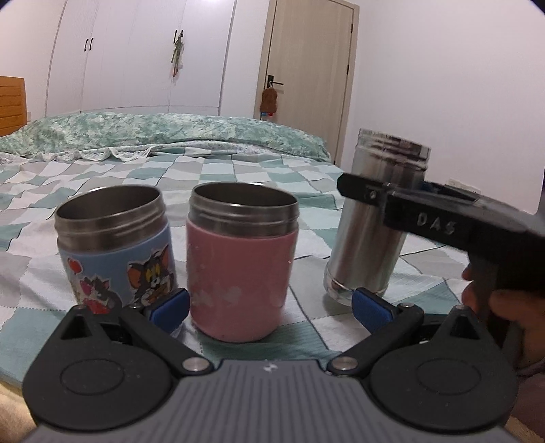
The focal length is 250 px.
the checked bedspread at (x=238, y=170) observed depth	0.750 m
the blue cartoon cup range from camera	0.116 m
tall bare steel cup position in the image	(x=374, y=218)
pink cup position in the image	(x=240, y=262)
